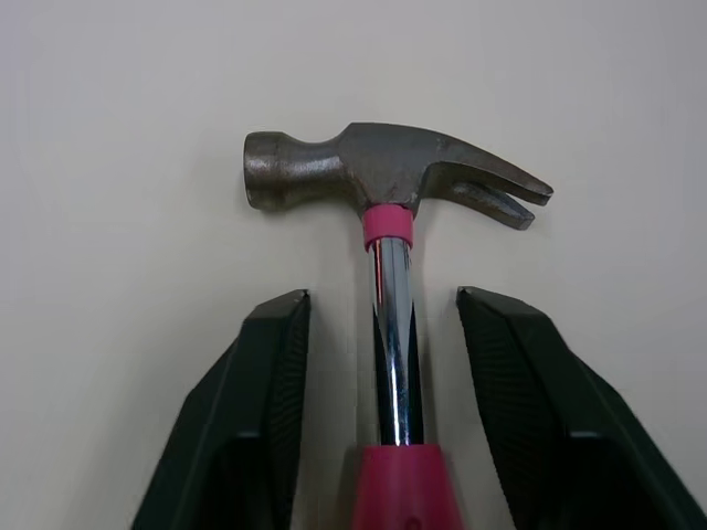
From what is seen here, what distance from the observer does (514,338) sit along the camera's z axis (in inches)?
2.73

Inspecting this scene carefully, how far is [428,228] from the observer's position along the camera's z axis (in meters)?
0.121

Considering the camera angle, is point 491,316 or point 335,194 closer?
point 491,316

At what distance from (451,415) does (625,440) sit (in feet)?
0.147

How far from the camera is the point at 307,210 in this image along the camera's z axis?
0.125 meters

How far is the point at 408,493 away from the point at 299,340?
0.109 ft

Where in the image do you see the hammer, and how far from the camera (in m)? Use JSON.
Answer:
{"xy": [392, 178], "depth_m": 0.100}

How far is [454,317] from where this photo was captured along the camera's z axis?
10.9cm

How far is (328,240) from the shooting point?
0.396 feet

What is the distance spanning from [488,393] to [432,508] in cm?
2.2

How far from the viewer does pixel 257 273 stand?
0.385 feet

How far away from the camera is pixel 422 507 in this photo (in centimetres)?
7.3

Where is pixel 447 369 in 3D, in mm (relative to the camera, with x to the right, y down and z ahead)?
(23, 24, 103)

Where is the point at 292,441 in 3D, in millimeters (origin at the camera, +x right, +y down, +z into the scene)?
(-10, 29, 72)

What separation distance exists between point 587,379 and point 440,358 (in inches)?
1.76

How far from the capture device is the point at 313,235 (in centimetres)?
12.2

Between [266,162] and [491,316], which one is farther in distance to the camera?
[266,162]

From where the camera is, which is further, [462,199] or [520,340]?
[462,199]
